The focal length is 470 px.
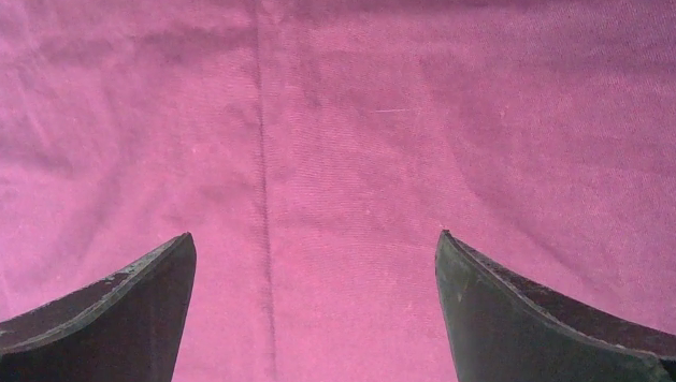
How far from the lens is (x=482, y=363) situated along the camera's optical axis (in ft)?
0.354

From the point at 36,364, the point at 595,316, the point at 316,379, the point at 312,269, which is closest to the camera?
the point at 36,364

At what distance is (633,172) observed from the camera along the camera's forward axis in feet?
0.648

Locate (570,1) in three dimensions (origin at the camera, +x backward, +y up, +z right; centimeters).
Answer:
(-18.6, 7.5, 9.1)

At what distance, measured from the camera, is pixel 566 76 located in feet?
0.639

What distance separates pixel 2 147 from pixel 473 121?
0.343 metres

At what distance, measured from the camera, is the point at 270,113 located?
0.822ft

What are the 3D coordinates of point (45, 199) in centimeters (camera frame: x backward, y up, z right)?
(-34.3, -0.6, -22.4)

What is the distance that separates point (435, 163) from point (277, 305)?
0.138m

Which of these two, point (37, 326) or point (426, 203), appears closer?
point (37, 326)

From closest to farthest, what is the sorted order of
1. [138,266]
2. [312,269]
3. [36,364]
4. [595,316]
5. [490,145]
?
[36,364]
[595,316]
[138,266]
[490,145]
[312,269]

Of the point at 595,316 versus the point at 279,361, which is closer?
the point at 595,316

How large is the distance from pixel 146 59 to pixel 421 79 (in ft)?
0.533

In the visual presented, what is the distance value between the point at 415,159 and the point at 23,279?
36.2 centimetres

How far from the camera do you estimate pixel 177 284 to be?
127mm

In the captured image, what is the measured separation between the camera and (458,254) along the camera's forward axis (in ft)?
0.413

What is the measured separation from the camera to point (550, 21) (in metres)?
0.190

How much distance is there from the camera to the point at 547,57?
0.195 meters

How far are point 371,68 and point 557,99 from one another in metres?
0.083

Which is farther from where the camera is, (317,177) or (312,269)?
(312,269)

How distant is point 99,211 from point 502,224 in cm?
27.0

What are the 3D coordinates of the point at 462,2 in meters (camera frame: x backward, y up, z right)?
(-0.200, 0.080, 0.053)

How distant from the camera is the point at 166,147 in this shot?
0.284 meters
